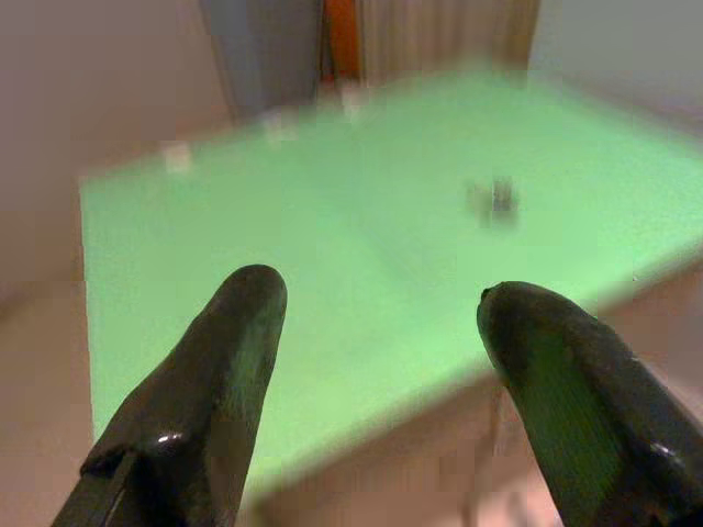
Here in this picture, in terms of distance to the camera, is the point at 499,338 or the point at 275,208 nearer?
the point at 499,338

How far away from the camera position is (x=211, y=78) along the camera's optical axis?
953mm

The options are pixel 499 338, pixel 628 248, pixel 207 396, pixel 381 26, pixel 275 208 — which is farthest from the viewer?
pixel 381 26

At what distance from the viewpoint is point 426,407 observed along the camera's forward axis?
0.856 feet

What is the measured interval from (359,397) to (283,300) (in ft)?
0.560

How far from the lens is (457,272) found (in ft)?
1.075

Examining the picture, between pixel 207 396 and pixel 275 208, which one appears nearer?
pixel 207 396

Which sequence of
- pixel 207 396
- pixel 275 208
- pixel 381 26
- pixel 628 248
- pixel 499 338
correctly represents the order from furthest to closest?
pixel 381 26 → pixel 275 208 → pixel 628 248 → pixel 499 338 → pixel 207 396

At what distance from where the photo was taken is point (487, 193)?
397 millimetres

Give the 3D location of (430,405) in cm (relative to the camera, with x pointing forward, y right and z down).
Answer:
(26.1, 4.5, 8.1)

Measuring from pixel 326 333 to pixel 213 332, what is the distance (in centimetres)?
22.5

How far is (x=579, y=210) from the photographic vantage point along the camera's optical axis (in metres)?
0.372

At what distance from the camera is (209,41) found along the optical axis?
0.914 m

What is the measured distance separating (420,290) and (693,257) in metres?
0.214

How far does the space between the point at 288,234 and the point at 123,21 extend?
28.01 inches

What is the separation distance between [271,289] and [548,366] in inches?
2.16

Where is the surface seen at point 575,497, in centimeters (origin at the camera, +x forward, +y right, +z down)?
(6.9, 3.5, 3.6)

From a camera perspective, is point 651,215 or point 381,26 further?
point 381,26

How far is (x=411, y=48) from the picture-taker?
0.846 m

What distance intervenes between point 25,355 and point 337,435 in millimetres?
855

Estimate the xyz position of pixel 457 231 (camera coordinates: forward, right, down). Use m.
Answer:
(0.362, 0.086, -0.029)

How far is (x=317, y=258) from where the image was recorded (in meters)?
0.353

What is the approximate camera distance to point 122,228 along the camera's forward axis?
0.412 metres
